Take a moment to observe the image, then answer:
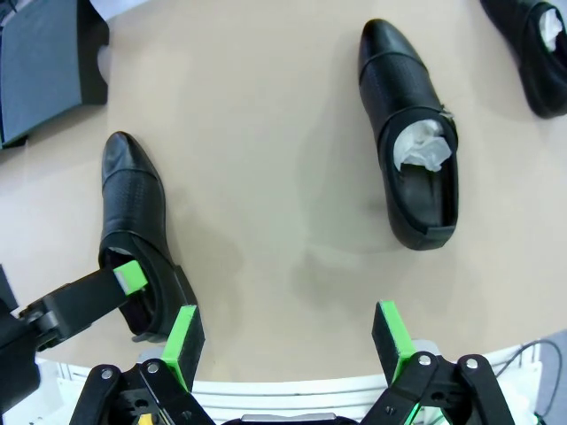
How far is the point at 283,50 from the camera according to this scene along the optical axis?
377 millimetres

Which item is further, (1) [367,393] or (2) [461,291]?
(1) [367,393]

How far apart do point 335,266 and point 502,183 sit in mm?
232

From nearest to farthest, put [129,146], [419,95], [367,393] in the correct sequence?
1. [419,95]
2. [129,146]
3. [367,393]

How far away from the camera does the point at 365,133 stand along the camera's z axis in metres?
0.358

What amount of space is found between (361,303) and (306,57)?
30.7 cm

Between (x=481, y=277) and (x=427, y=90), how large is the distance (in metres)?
0.223

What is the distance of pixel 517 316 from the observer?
317 millimetres

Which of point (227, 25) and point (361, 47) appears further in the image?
point (227, 25)

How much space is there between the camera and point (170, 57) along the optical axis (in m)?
0.406

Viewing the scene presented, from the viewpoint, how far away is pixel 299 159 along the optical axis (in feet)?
1.216

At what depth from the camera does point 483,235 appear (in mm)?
330

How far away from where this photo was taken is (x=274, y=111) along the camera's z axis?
1.239 feet

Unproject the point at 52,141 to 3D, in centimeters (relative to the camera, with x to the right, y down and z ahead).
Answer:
(-40.1, -13.6, 44.6)

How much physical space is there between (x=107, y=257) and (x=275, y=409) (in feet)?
1.297

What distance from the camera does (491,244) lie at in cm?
32.8

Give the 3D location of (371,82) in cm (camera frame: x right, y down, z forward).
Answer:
(9.4, -14.7, 31.5)

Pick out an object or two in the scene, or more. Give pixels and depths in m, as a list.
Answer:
- stand [39, 66]: 0.359 m
